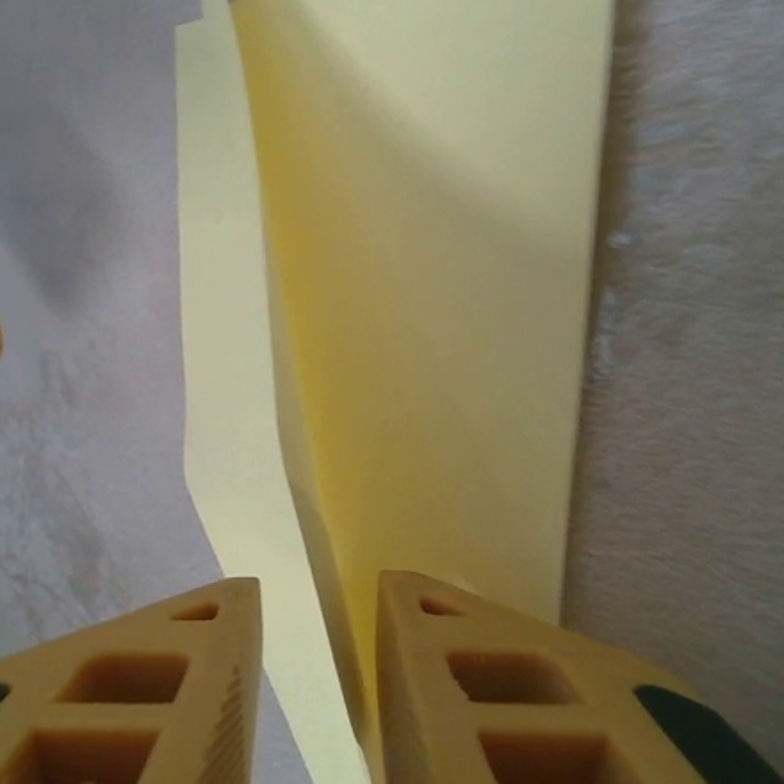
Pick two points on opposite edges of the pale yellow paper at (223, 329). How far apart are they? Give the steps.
Actual span ≈ 14.6 cm
Edges: (176, 57), (295, 739)
Apparent span = √((295 − 176)² + (739 − 57)²) = 692 px
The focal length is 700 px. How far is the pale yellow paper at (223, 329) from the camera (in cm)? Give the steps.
Distance = focal length × actual span / apparent span = 700 × 14.6 / 692 = 14.8 cm
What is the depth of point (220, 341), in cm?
14.9
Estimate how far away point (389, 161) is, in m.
0.105
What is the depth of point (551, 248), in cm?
8.7
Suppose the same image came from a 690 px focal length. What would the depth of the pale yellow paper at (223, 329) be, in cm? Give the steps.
Distance = focal length × actual span / apparent span = 690 × 14.6 / 692 = 14.6 cm
